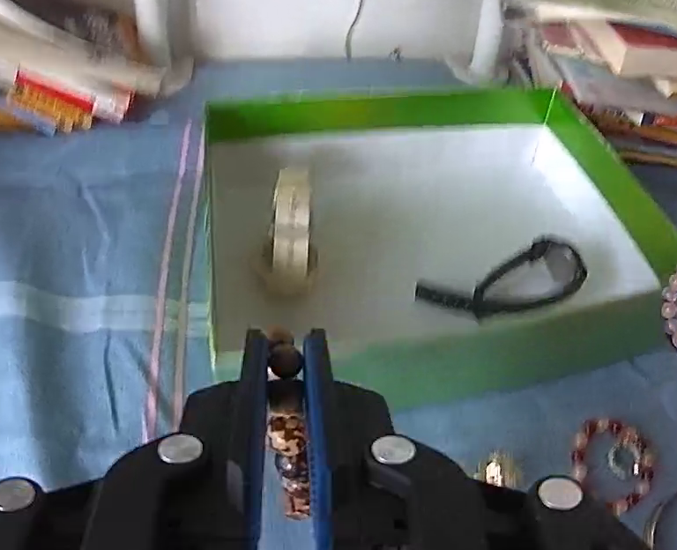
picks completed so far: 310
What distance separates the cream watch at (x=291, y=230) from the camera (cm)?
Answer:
29.6 cm.
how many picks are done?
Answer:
310 picks
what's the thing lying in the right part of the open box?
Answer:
It's a watch with a black strap.
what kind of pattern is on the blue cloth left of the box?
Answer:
pink and pale stripes
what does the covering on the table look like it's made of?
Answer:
woven fabric
